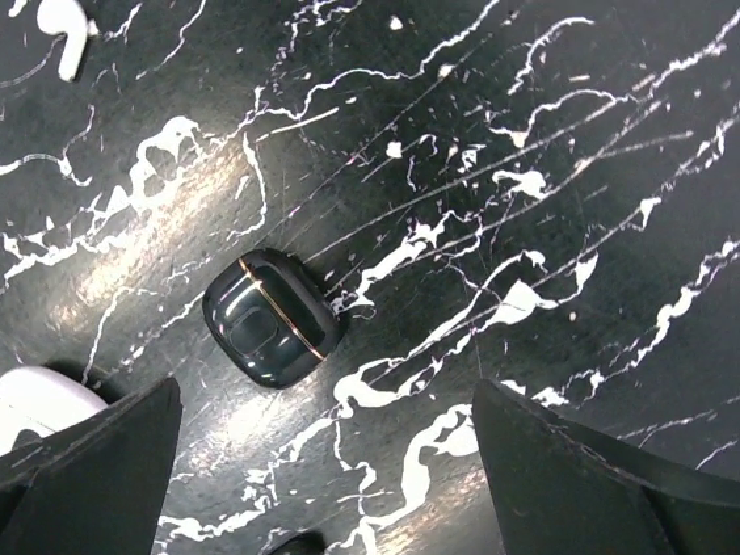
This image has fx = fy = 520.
Q: Which direction in the image, down or up, should the black earbud case at pixel column 272, row 319 be moved toward the white charging case at pixel column 28, row 406?
A. up
B. down
A: B
Q: Imagine someone sliding the white charging case at pixel column 28, row 406 over to the black earbud case at pixel column 272, row 319. Right or left, in the image?
A. right
B. left
A: A
Q: Is the black earbud case at pixel column 272, row 319 less wide than 30 mm?
A. No
B. Yes
A: A
